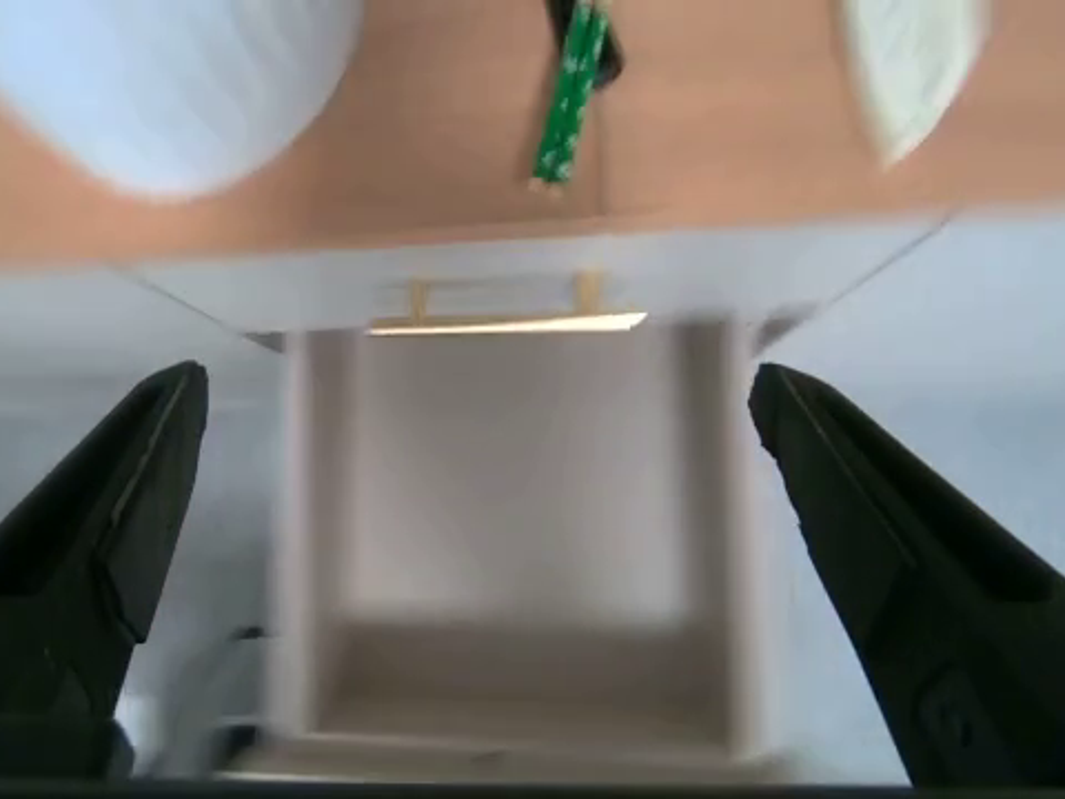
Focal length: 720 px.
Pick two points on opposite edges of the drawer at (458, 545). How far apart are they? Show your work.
Actual span ≈ 34.5 cm
Opposite edges: (276, 545), (762, 545)
Span in the image = 762 - 276 = 486 px
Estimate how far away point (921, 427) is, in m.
0.898
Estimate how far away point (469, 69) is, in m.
0.280
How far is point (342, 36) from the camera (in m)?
0.279
